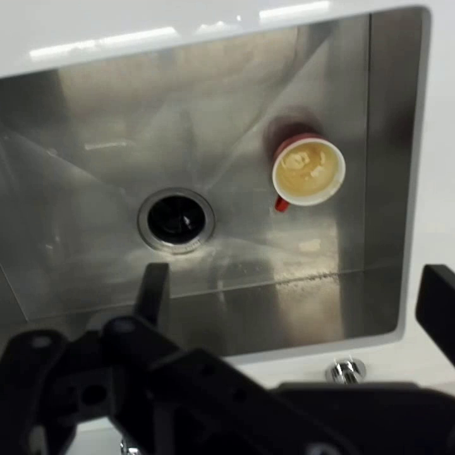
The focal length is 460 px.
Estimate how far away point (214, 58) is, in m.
0.582
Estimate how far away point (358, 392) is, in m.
0.095
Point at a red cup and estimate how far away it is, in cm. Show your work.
Position in the image: (309, 169)
Edge pixels: (271, 174), (345, 165)
Size in the image = sqrt((345 - 271)**2 + (174 - 165)**2) = 75 px
True size ~ 9.5 cm
Depth = focal length * true size / size in the image = 460 * 9.5 / 75 = 58.3 cm
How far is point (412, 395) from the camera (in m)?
0.094
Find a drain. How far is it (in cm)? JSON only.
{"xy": [175, 220], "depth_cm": 70.4}
